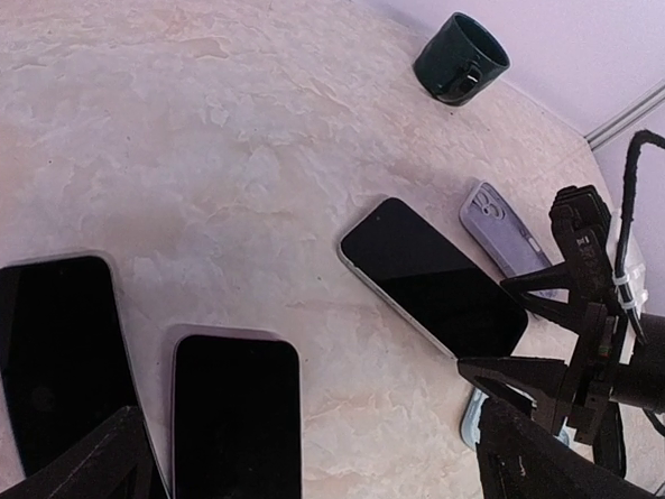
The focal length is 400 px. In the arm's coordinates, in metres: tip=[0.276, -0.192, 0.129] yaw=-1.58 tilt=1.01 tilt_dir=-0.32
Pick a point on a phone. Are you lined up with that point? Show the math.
Phone: pixel (394, 250)
Going straight down, the gripper lands at: (213, 425)
Offset right in the image ≈ 0.125 m
Offset up in the image ≈ 0.123 m
Image right, in the arm's axes = (cos(yaw), sin(yaw)) = (cos(-1.58), sin(-1.58)) = (-0.009, -1.000)
Image up, in the arm's axes = (-sin(yaw), cos(yaw)) = (1.000, -0.009)
Move = offset right × image right + offset up × image up = 0.125 × (-0.009, -1.000) + 0.123 × (1.000, -0.009) = (0.122, -0.126) m
New position = tip + move = (0.276, -0.192) + (0.122, -0.126) = (0.398, -0.318) m
Distance to move = √(0.122² + (-0.126)²) = 0.175 m
Lined up (within 0.02 m)? 0.175 ≥ 0.02, so no
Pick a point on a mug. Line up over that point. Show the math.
Mug: pixel (464, 58)
Going straight down, the gripper lands at: (213, 425)
Offset right in the image ≈ 0.213 m
Offset up in the image ≈ 0.337 m
Image right, in the arm's axes = (cos(yaw), sin(yaw)) = (cos(-1.58), sin(-1.58)) = (-0.009, -1.000)
Image up, in the arm's axes = (-sin(yaw), cos(yaw)) = (1.000, -0.009)
Move = offset right × image right + offset up × image up = 0.213 × (-0.009, -1.000) + 0.337 × (1.000, -0.009) = (0.335, -0.216) m
New position = tip + move = (0.276, -0.192) + (0.335, -0.216) = (0.611, -0.408) m
Distance to move = √(0.335² + (-0.216)²) = 0.399 m
Lined up to begin with (within 0.02 m)? 0.399 ≥ 0.02, so no
